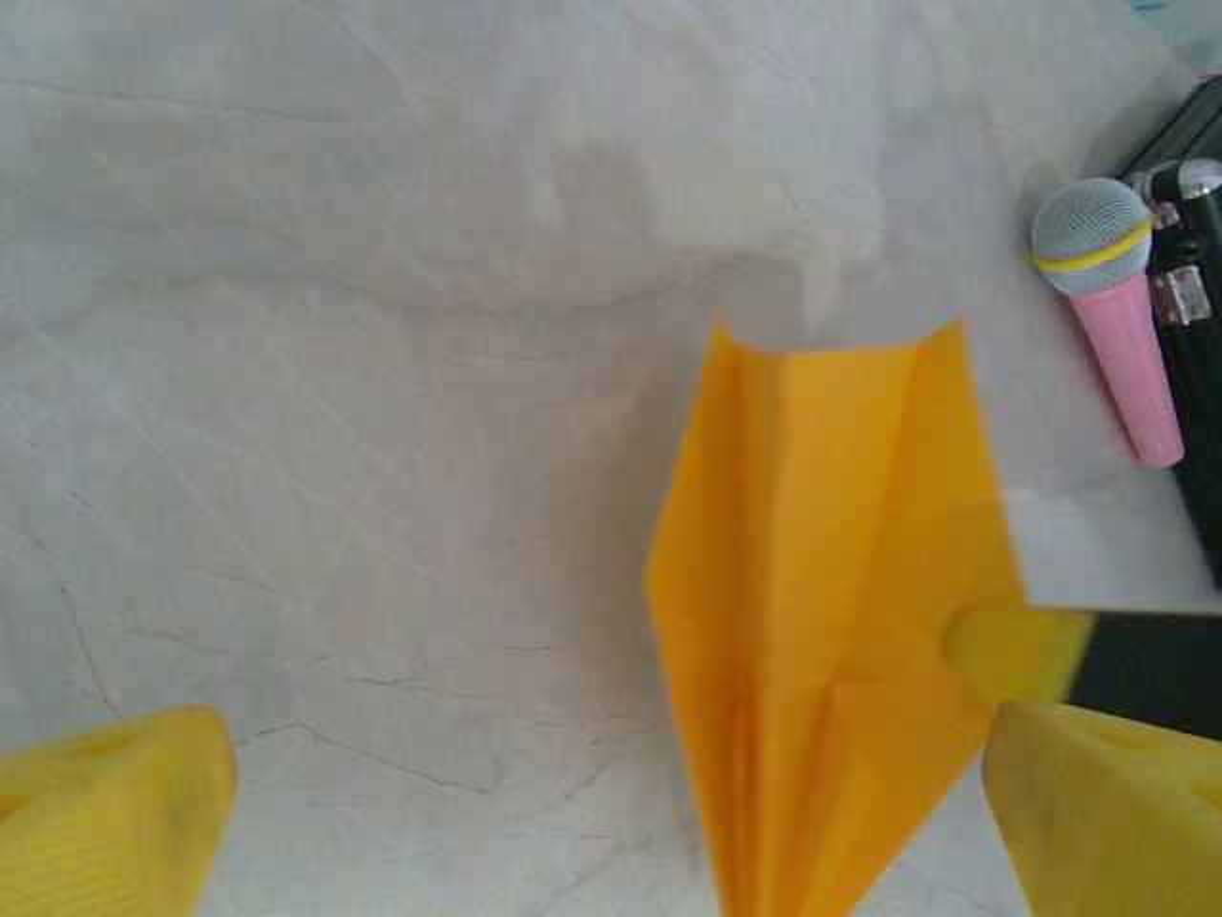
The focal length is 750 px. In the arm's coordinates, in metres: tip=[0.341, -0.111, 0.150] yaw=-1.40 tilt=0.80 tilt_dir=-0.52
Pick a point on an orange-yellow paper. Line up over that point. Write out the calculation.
Orange-yellow paper: at (833, 520)
Spot straight below the gripper: (337, 645)
Gap right in the image ≈ 0.109 m
Gap up in the image ≈ 0.032 m
Image right, in the arm's axes = (cos(yaw), sin(yaw)) = (cos(-1.40), sin(-1.40)) = (0.170, -0.985)
Image up, in the arm's axes = (-sin(yaw), cos(yaw)) = (0.985, 0.170)
Move = gap right × image right + gap up × image up = 0.109 × (0.170, -0.985) + 0.032 × (0.985, 0.170) = (0.050, -0.102) m
Target = tip + move = (0.341, -0.111) + (0.050, -0.102) = (0.391, -0.213) m
Length of the move = √(0.050² + (-0.102)²) = 0.114 m
Lined up to begin with (within 0.02 m)? 0.114 ≥ 0.02, so no
